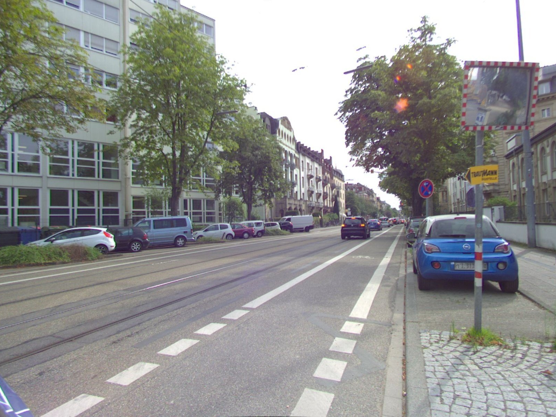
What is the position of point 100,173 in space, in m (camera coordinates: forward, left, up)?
(27.32, 14.16, 2.70)

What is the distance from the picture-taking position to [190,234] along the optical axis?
878 inches

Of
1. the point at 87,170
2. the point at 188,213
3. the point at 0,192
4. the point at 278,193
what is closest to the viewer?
the point at 0,192

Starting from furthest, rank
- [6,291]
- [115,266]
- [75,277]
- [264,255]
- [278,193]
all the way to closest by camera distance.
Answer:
[278,193] → [264,255] → [115,266] → [75,277] → [6,291]

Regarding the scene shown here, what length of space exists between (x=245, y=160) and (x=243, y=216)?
1232 cm

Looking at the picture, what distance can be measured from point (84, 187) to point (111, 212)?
3206 mm

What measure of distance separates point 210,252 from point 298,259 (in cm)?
913

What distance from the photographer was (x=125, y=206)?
93.4 ft

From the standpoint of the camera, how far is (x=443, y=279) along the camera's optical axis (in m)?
6.50

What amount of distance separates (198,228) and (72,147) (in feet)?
54.2

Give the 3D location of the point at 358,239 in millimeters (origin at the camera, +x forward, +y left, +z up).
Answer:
(24450, -5664, -2141)

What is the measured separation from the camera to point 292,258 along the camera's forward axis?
1636 cm

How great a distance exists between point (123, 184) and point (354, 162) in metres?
22.5

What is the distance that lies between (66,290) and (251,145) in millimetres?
25661

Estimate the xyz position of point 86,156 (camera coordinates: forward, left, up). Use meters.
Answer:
(29.68, 16.64, 4.40)

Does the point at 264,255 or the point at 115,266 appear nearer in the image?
the point at 115,266

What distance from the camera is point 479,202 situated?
38.9 m

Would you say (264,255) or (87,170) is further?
(87,170)

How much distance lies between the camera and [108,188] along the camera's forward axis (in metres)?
27.6

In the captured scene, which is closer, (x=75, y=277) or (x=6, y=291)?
(x=6, y=291)

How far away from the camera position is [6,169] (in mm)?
23255

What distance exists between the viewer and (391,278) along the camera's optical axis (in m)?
10.1

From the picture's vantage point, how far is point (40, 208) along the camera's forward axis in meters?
24.4
